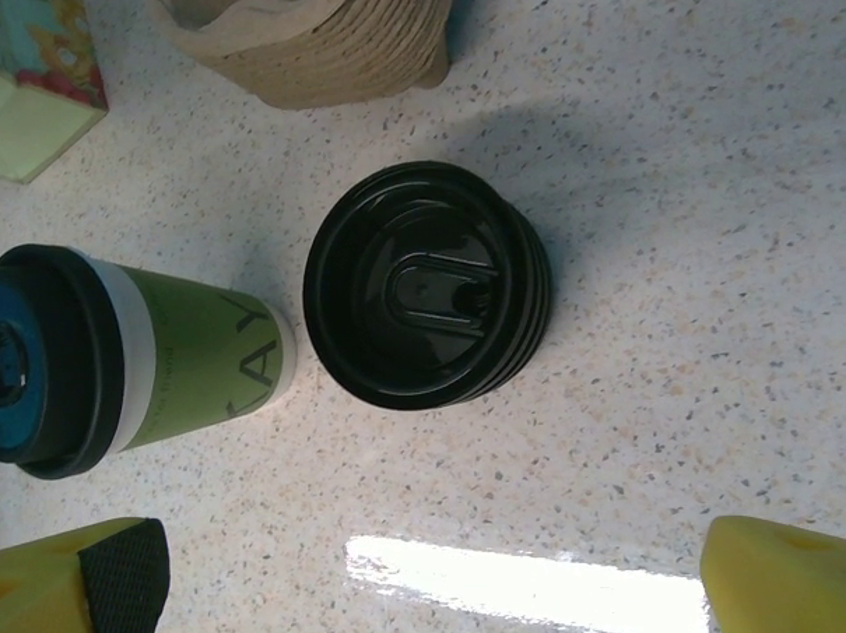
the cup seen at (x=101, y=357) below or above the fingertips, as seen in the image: Above.
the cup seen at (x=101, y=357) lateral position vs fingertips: 11.1 cm left.
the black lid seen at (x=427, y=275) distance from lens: 21.0 cm.
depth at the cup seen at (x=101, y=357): 18.5 cm.
